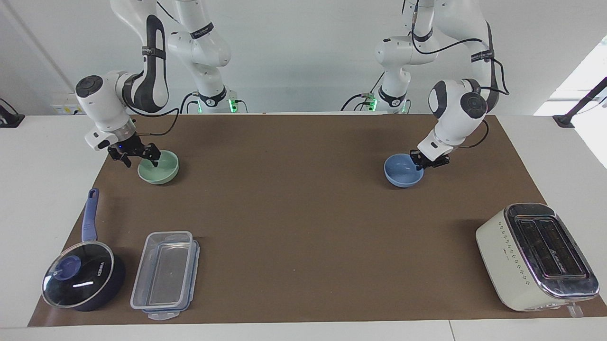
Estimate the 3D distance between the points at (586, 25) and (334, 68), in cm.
142.5
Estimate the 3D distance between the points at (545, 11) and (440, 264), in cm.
157.6
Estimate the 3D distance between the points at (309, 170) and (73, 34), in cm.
152.0
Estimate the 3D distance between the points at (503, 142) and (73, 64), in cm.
226.0
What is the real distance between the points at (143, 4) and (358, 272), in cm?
95.2
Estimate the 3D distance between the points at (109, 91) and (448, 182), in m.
1.104
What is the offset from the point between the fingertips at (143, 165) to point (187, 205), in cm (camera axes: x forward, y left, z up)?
-3.3, -16.6, -13.9
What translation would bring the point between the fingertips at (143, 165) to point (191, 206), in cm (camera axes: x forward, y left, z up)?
-3.5, -18.1, -14.2
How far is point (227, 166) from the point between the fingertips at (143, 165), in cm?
28.4
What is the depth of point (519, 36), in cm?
166.8
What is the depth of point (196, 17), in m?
1.004
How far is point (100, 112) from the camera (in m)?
0.763
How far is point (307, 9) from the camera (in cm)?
150.0
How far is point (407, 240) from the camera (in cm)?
93.0
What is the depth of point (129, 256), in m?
0.879
